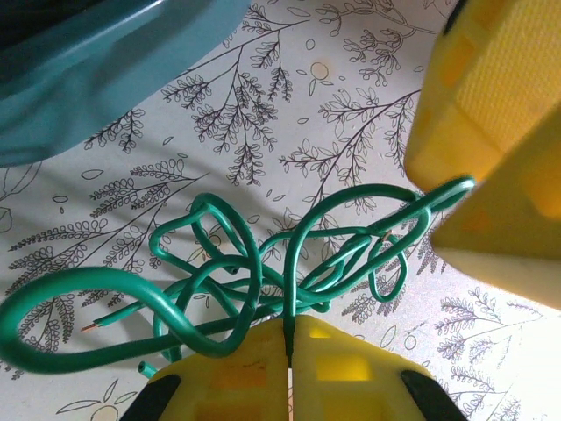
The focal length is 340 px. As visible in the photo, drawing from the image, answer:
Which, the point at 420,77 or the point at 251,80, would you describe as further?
the point at 420,77

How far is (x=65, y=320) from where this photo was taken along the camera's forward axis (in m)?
0.110

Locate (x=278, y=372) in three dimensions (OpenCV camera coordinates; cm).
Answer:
(-0.1, 3.1, 6.4)

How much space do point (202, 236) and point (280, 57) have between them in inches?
3.51

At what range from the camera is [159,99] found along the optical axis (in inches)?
5.23

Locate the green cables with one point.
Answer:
(264, 264)

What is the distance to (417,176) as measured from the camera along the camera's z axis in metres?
0.087

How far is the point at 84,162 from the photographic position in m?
0.120

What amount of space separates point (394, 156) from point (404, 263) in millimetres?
51

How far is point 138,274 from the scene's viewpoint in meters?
0.119

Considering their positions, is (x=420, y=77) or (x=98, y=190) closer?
(x=98, y=190)

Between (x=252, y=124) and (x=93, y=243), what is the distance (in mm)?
76

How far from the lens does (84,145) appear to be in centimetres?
12.1

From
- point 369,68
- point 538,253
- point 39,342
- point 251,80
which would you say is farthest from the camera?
point 369,68

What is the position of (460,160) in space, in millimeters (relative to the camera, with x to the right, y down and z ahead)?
(43, -12, 82)

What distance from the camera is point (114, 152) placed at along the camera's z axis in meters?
0.124

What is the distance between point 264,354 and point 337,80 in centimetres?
13.2

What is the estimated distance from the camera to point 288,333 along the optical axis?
8.0 cm
